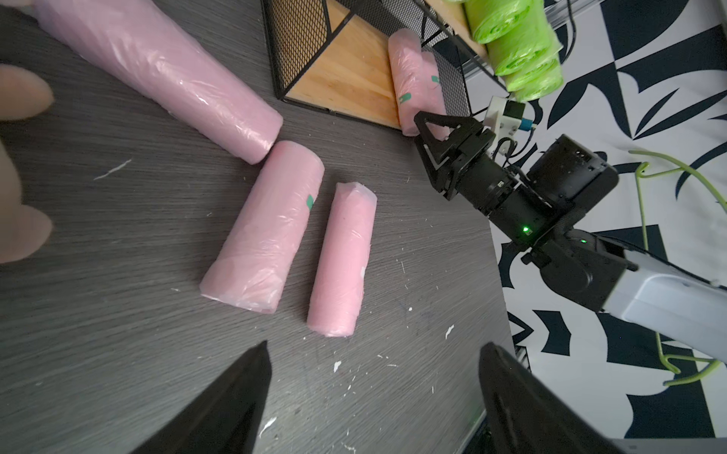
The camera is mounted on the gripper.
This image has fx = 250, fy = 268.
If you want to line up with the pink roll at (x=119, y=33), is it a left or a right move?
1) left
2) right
1) left
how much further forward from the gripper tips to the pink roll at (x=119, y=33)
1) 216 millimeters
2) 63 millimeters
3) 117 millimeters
3) 117 millimeters
